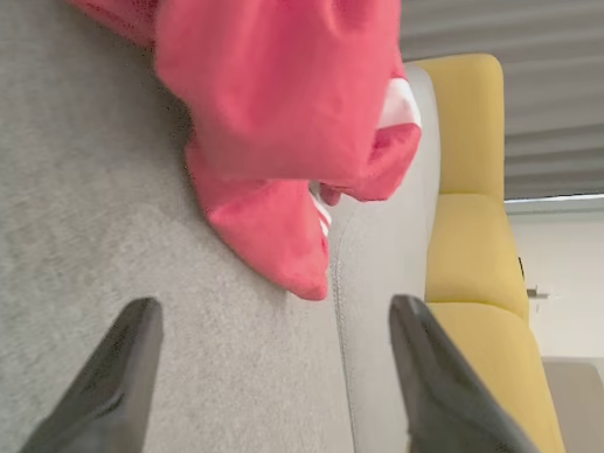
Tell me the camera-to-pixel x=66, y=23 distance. about 0.15 m
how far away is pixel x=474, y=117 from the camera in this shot about 2.79 m
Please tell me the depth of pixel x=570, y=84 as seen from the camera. about 3.44 m
